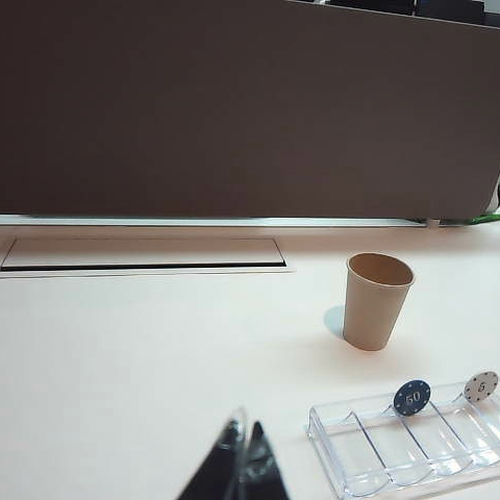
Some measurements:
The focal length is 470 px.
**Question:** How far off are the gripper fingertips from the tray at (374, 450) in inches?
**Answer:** About 13.5 inches.

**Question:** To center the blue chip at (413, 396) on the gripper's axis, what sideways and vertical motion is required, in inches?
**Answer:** Right: 4.7 inches, down: 9.8 inches.

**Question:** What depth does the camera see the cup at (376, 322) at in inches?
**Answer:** About 19.7 inches.

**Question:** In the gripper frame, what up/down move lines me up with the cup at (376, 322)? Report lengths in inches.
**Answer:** Down: 9.0 inches.

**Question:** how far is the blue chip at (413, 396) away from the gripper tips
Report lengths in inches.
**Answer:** About 14.8 inches.

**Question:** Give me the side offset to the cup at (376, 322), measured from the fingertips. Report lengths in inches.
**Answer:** Right: 3.9 inches.

